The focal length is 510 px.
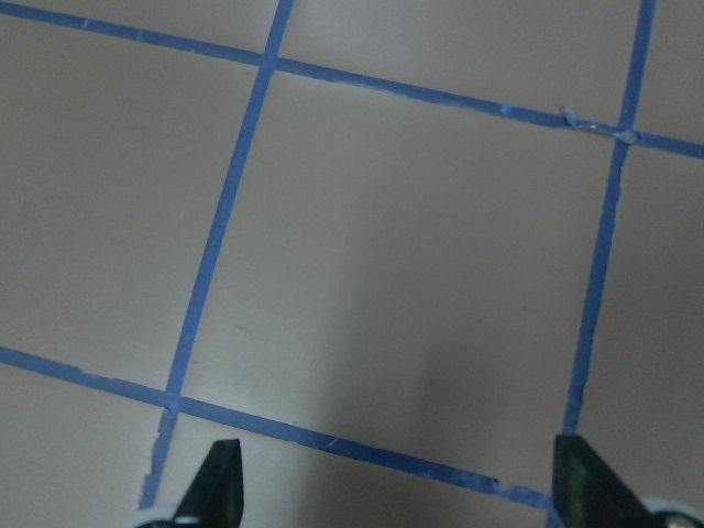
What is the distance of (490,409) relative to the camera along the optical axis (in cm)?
31.3

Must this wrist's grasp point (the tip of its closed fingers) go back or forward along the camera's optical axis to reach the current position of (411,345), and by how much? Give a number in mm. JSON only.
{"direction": "forward", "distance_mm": 162}

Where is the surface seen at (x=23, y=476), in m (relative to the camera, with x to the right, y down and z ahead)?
(-0.212, 0.135, 0.324)

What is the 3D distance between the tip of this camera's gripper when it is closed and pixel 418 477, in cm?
16.8

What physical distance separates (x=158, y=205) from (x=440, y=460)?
24.7 centimetres

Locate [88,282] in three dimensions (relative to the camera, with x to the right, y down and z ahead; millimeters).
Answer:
(-178, 11, 341)

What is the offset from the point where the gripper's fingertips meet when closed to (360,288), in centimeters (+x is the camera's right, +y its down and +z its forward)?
(-0.9, -4.3, 17.0)

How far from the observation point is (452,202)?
33.5 centimetres

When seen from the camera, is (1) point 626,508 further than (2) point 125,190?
No

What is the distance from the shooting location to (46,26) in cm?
37.4

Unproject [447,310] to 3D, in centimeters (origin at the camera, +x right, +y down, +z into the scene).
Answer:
(5.9, 2.8, 32.4)

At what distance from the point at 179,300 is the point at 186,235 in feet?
0.14

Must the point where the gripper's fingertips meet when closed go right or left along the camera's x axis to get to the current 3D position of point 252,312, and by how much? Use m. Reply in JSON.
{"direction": "left", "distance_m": 0.079}

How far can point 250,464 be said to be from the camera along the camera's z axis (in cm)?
31.7

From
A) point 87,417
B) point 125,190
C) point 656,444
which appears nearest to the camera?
point 656,444

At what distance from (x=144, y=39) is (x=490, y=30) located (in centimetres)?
24.6

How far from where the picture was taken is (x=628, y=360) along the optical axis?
1.025 feet

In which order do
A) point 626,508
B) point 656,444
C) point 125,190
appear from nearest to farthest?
point 626,508
point 656,444
point 125,190

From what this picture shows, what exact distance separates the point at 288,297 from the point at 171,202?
0.343ft

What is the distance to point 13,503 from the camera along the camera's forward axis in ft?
1.06

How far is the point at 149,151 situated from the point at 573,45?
0.30 metres

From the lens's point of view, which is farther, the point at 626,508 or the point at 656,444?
the point at 656,444

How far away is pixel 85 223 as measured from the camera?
348mm

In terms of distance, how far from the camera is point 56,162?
356 mm

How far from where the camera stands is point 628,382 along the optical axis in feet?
1.02

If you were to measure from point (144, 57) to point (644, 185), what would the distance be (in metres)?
0.35
